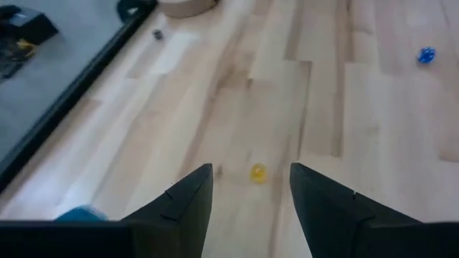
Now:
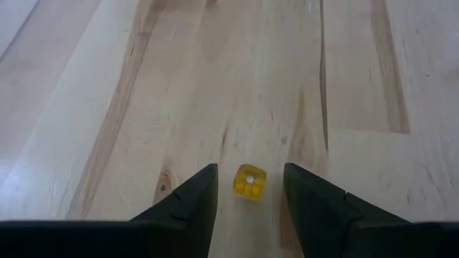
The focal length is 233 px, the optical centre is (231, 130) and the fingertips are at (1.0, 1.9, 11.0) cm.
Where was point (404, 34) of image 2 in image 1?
[350, 106]
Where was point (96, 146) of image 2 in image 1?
[186, 156]
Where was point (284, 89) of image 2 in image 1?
[281, 132]
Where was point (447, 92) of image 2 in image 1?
[366, 137]
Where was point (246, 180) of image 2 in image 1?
[256, 171]
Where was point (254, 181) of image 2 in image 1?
[259, 171]
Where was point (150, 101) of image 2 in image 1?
[214, 135]
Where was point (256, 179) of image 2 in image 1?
[260, 169]
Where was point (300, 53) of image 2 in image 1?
[292, 114]
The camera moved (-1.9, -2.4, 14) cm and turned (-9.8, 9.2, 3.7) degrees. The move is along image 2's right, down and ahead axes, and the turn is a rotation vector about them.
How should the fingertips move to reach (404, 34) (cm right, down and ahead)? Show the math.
Match in image 1: (350, 106)
Lens distortion: small
Corrected for the turn = (350, 106) rotated by (9.8, -9.2, -3.7) degrees = (306, 61)
Shift in x = 306 - 404 = -98 px
Pixels from centre = 306 - 231 = 75 px
Depth = (focal length · move right - pixels from centre · move ahead) / shift = (233 · (-1.9) - 75 · 14) / (-98) = (-442.7 - 1050) / (-98) = -1492.7 / (-98) = 15.2 cm
Right of the camera ≈ 11.4 cm
Down from the camera ≈ -6.4 cm
Offset = (right, down, depth) - fingertips = (11.4, -6.4, 15.2) - (1.0, 1.9, 11.0) = (10.4, -8.3, 4.2) cm
Between the fingers? no
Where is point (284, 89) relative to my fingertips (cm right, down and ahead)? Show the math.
Match in image 1: (281, 132)
Lens distortion: small
Corrected for the turn = (281, 132) rotated by (9.8, -9.2, -3.7) degrees = (242, 90)
Shift in x = 242 - 284 = -42 px
Pixels from centre = 242 - 231 = 11 px
Depth = (focal length · move right - pixels from centre · move ahead) / shift = (233 · (-1.9) - 11 · 14) / (-42) = (-442.7 - 154) / (-42) = -596.7 / (-42) = 14.2 cm
Right of the camera = (x - centre x) · depth / focal length = (284 - 231) · 14.2 / 233 = 3.2 cm
Down from the camera = (y - centre y) · depth / focal length = (89 - 130) · 14.2 / 233 = -2.5 cm
Offset = (right, down, depth) - fingertips = (3.2, -2.5, 14.2) - (1.0, 1.9, 11.0) = (2.2, -4.4, 3.2) cm
Between the fingers? no
